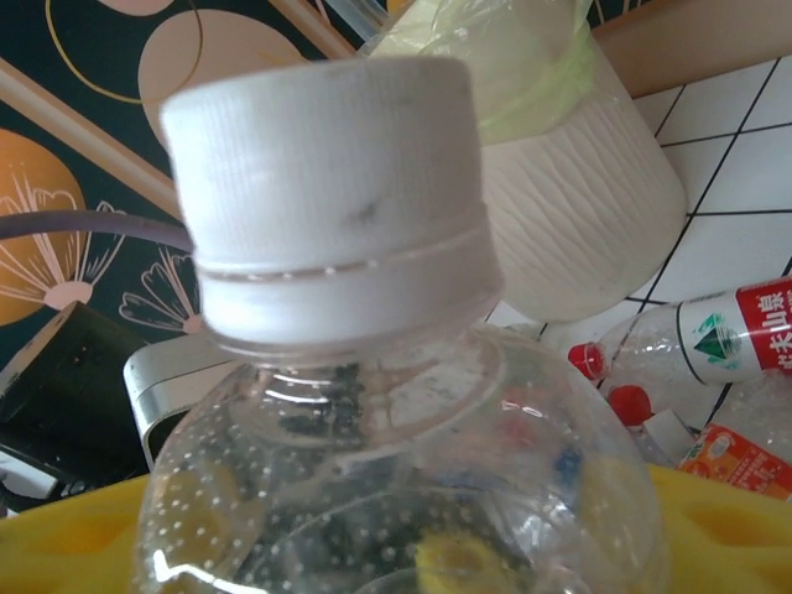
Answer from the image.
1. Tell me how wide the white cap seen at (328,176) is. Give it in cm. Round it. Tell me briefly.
Maybe 4 cm.
